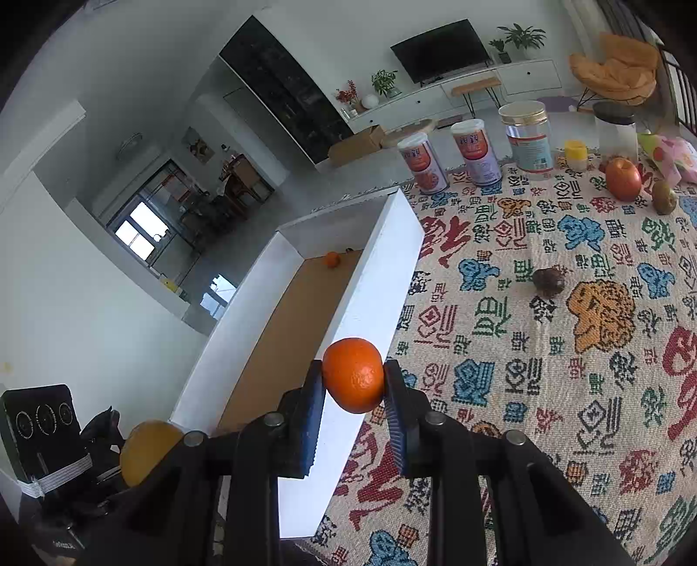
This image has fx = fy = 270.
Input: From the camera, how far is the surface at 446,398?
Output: It's roughly 10.3 inches from the lens.
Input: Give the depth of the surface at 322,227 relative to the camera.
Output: It's about 19.8 inches away.
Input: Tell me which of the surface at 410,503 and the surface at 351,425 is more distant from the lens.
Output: Farther: the surface at 351,425
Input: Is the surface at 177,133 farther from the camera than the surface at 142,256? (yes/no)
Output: no
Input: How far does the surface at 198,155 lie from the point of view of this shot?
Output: 149.3 inches from the camera.
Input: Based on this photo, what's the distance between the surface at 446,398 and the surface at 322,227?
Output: Somewhere around 15.0 inches.
